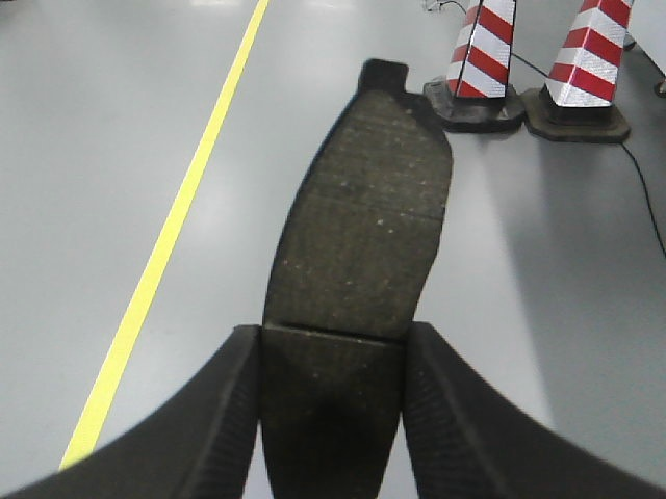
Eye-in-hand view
Please report the distance between the lens and pixel [182, 178]. Roughly is fine.
176 cm.
Is pixel [117, 372] nearer to the camera than pixel [160, 244], or the other way round?
I'd say pixel [117, 372].
Which sits further from the lens, pixel [557, 410] or pixel [495, 280]?
Pixel [495, 280].
If I'm looking through this camera, how far away is pixel [74, 460]? Roughly is fine.
Somewhere near 105 cm.
